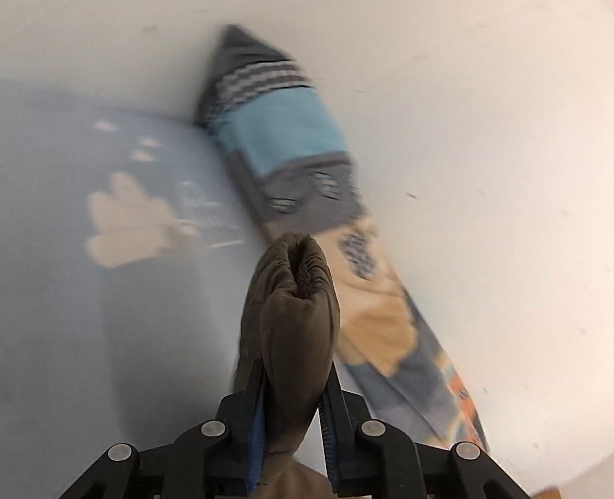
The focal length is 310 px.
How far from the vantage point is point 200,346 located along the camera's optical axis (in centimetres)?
28.7

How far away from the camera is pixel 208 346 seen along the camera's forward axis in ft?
0.977

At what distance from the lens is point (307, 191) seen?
46.1cm

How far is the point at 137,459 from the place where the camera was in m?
0.054

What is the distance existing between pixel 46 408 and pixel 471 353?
1.189 meters

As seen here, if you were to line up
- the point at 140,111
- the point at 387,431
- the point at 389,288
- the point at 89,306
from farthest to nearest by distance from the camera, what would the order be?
the point at 389,288 → the point at 140,111 → the point at 89,306 → the point at 387,431

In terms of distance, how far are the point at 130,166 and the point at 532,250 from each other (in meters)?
1.142

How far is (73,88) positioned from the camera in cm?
29.1

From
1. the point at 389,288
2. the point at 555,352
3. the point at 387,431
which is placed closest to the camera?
the point at 387,431

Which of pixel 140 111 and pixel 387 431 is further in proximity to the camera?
pixel 140 111

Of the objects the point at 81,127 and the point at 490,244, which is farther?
the point at 490,244

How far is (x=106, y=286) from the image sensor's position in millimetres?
225

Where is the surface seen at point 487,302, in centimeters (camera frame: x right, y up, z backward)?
(63.6, -16.8, -94.6)

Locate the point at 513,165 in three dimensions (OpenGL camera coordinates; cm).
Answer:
(69.9, 30.7, -86.2)

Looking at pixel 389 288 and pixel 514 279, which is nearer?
pixel 389 288

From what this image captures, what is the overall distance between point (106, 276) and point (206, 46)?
0.408 meters

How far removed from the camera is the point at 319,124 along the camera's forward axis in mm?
501

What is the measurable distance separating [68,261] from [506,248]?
1128mm

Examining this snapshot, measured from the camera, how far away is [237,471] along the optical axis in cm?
5.8

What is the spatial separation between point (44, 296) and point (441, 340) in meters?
1.130

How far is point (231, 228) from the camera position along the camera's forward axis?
0.472m

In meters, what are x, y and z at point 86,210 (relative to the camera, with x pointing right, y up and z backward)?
(-0.209, 0.044, -0.240)

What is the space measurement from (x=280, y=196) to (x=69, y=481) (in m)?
0.436
